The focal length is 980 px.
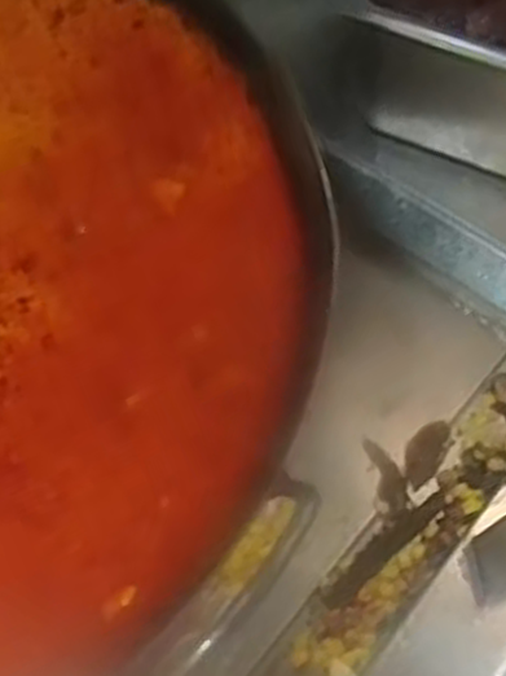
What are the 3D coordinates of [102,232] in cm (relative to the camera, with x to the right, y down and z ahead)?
(-8.1, -5.7, 54.4)

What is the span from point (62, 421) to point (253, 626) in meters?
0.248

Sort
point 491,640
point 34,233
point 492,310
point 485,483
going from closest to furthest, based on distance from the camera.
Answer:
1. point 34,233
2. point 491,640
3. point 485,483
4. point 492,310

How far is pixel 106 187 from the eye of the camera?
561 millimetres

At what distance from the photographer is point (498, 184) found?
0.775 meters

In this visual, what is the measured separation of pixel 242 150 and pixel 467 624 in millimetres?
324

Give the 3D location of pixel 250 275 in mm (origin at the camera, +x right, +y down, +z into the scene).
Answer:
(-1, -32, 516)

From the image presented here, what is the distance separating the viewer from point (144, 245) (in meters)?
0.538

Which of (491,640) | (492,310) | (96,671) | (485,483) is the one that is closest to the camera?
(96,671)

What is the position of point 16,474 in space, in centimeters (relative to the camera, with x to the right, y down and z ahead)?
(-11.3, 6.5, 47.1)

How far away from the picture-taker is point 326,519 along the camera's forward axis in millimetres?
699

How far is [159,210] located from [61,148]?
0.241ft

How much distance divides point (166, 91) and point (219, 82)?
3.2cm

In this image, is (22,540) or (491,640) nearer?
(22,540)

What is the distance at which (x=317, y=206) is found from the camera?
1.750ft

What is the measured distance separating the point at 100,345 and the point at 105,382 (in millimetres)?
23

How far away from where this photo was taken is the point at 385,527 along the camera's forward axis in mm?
696

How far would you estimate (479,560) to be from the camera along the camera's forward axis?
62.8 centimetres

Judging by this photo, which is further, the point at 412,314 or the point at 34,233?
the point at 412,314

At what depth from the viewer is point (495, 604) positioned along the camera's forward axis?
0.618 metres

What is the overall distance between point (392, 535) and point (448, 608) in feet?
0.292

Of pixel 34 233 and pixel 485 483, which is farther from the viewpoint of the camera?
pixel 485 483

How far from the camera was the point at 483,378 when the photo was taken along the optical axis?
748mm
